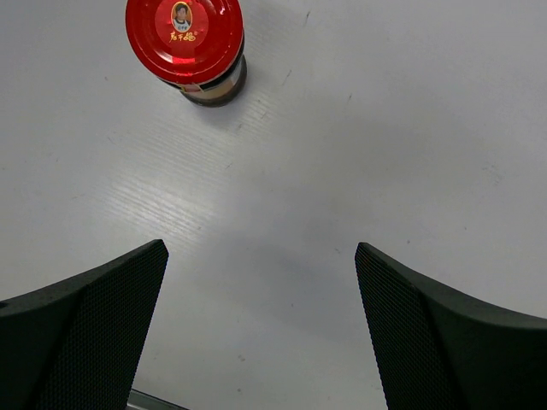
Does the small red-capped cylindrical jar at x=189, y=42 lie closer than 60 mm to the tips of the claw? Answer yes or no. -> No.
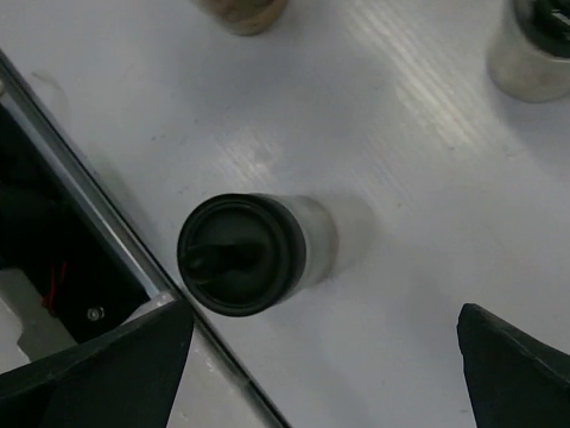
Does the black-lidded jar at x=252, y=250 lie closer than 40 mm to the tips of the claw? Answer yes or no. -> No.
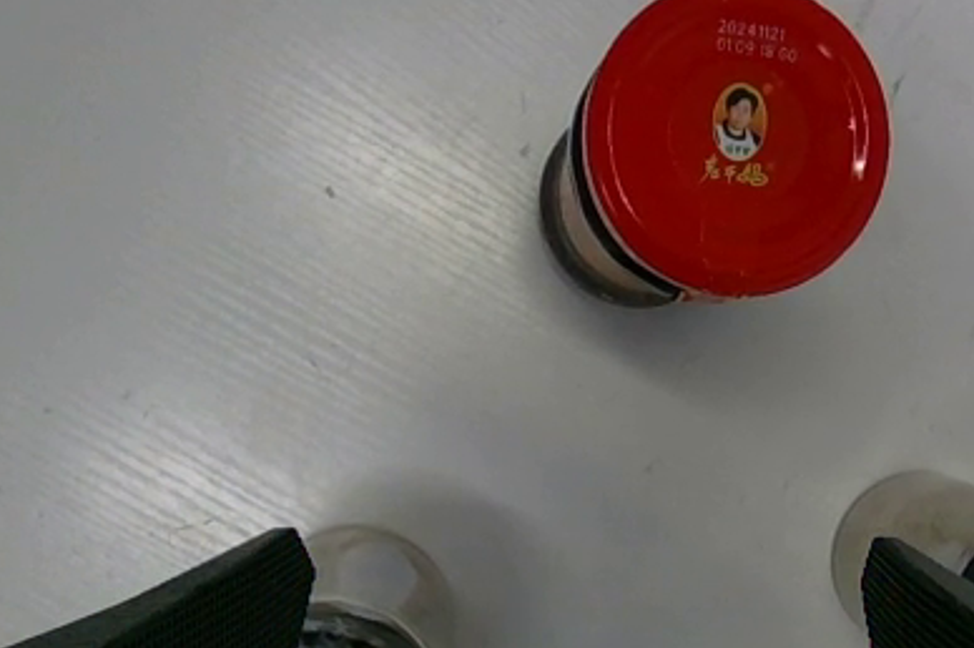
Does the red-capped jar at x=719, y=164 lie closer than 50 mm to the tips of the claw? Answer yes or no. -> No.
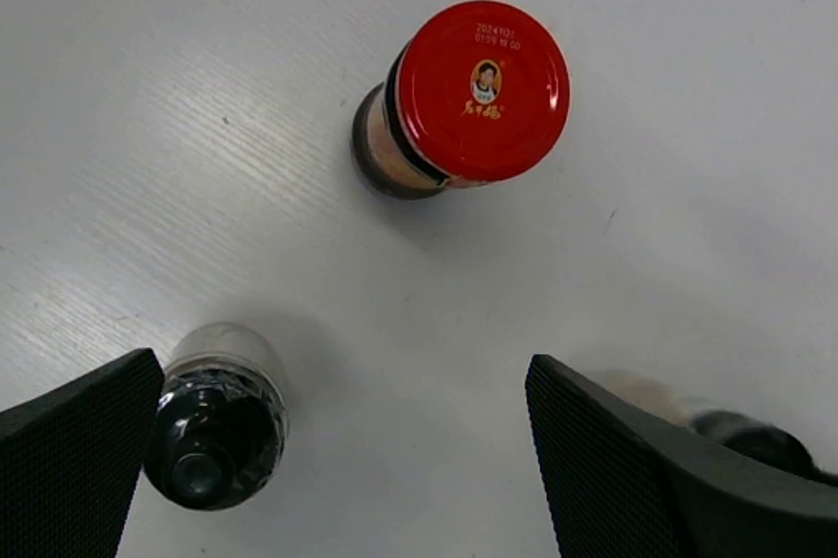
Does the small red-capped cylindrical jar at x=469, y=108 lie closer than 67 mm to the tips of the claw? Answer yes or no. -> No.
